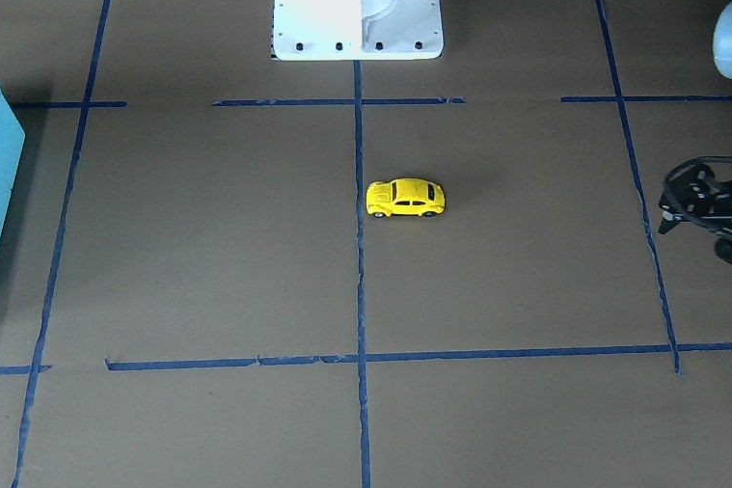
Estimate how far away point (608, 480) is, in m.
0.783
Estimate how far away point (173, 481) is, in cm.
76.3
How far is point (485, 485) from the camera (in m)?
0.778
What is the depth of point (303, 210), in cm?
91.7
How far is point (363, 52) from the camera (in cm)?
102.2
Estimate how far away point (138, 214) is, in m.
0.899
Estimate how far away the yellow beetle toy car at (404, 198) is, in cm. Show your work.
Opposite edges: (365, 199), (444, 196)
Actual span ~ 10.8 cm
Apparent span = sqrt((444 - 365)**2 + (199 - 196)**2) = 79 px
Focal length ~ 670 px
Distance = focal length * actual span / apparent span = 670 * 10.8 / 79 = 91.6 cm
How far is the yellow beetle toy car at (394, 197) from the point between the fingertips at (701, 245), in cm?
38.5
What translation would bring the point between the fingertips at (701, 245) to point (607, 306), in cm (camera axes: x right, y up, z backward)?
-5.8, -7.3, -15.0
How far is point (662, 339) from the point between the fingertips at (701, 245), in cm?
17.7
